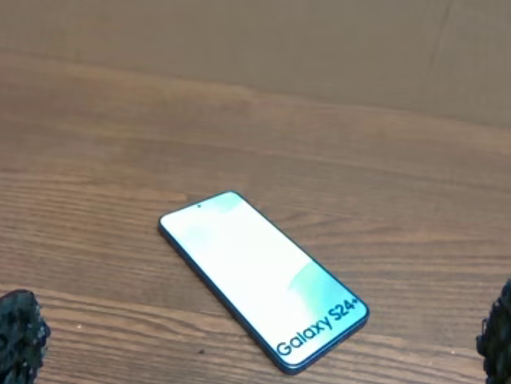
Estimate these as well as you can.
> How far in front of the tool tip does the phone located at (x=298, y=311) sit along the tool axis, ignoring sideways offset (inches)?
6.1 inches.
> By how much, and which way, is the phone off to the side of the gripper (inches)?
Right 0.7 inches.
